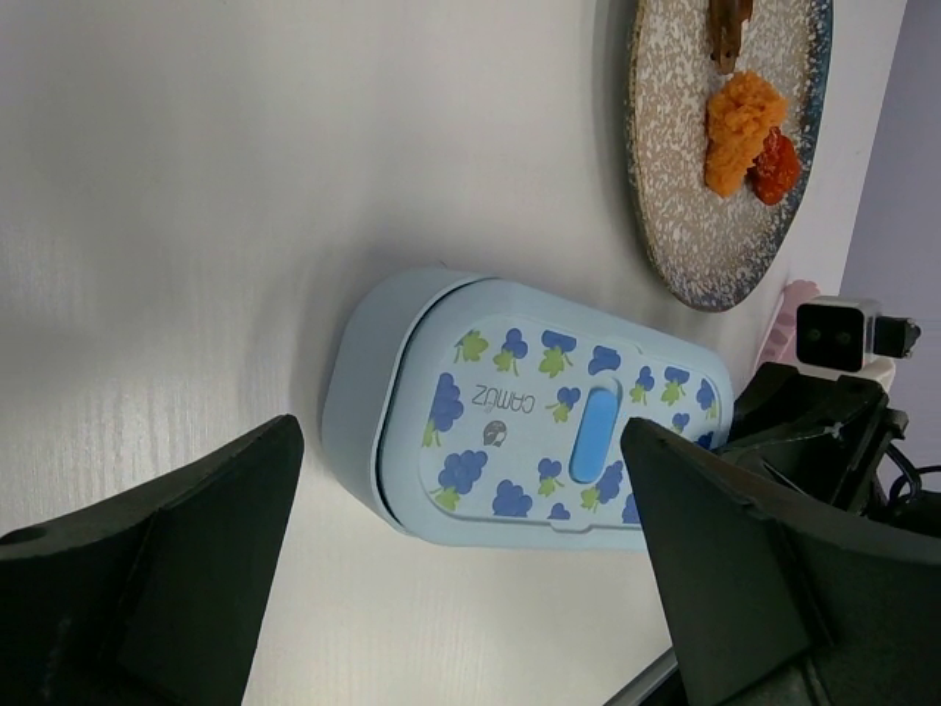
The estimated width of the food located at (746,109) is 0.04 m.
